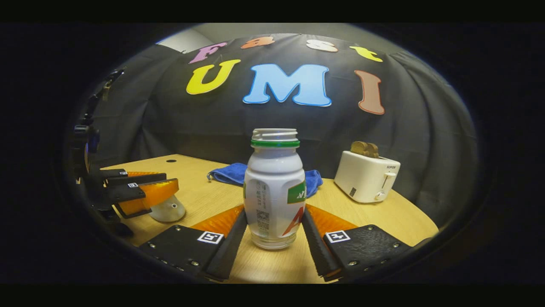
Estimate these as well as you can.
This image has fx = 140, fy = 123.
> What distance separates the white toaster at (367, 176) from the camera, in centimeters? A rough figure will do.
about 29cm
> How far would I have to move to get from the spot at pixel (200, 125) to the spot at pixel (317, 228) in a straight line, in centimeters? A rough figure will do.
about 72cm
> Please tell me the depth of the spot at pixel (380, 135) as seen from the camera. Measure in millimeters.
about 434mm
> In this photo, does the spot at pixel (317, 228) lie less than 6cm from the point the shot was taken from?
no
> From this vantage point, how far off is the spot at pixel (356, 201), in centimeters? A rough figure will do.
about 32cm
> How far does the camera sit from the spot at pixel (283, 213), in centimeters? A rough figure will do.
about 11cm
